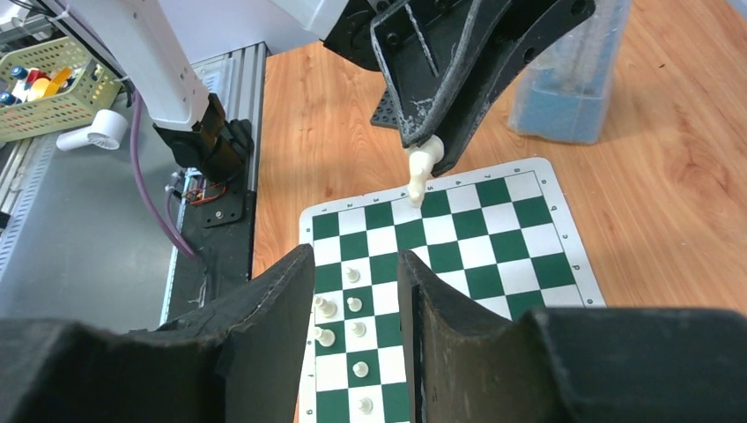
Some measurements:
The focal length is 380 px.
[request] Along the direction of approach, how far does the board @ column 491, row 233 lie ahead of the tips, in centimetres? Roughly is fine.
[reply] 18 centimetres
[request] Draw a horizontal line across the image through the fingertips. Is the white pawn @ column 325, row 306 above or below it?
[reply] below
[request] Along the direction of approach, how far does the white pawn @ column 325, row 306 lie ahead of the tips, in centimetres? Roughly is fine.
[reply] 12 centimetres
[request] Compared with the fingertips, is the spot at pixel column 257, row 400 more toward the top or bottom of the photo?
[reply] bottom
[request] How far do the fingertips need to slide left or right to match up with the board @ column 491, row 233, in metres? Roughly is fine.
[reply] right: 0.15 metres
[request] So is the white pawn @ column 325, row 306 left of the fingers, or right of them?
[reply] left
